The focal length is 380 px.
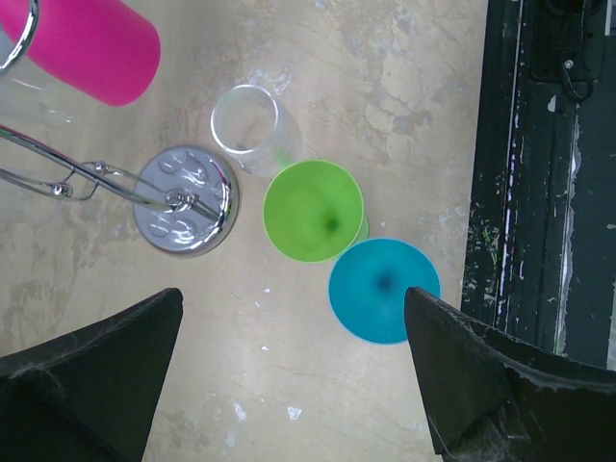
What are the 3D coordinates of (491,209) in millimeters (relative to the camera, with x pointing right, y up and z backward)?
(207, 29, -432)

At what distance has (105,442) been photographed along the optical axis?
9.3 centimetres

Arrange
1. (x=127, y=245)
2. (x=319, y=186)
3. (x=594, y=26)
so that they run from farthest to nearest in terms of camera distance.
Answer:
(x=127, y=245) → (x=594, y=26) → (x=319, y=186)

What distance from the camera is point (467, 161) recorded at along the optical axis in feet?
1.440

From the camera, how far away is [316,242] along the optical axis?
37.6 centimetres

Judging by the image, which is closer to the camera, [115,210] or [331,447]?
[331,447]

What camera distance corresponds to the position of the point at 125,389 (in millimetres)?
103

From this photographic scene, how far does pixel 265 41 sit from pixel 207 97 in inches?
4.23

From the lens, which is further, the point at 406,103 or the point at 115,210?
the point at 115,210

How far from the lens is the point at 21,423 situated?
0.218 feet

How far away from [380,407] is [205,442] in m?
0.229

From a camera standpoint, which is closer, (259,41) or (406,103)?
(406,103)

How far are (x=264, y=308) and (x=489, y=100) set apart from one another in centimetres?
37.0

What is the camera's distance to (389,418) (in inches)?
17.13

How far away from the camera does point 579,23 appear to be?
0.413 metres

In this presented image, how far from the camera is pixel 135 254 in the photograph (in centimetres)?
51.2

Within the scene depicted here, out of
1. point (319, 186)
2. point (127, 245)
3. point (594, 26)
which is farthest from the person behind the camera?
point (127, 245)

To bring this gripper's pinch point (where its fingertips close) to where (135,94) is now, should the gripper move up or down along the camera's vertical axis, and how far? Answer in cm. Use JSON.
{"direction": "up", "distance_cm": 14.4}

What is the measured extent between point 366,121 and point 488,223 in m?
0.190

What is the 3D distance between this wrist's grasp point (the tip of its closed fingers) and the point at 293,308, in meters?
0.325

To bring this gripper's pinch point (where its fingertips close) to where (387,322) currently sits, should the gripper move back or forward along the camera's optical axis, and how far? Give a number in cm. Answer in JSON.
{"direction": "forward", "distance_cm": 17.3}

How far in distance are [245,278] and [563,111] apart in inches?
16.59

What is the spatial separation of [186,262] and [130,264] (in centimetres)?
8.4

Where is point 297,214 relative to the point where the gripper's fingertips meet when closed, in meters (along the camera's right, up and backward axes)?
(-0.006, 0.044, -0.209)

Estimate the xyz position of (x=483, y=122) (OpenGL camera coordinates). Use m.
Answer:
(0.202, 0.132, -0.439)

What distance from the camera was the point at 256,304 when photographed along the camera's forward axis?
0.474 m

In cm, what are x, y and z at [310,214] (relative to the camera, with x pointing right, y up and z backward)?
(-0.2, 2.0, -37.7)
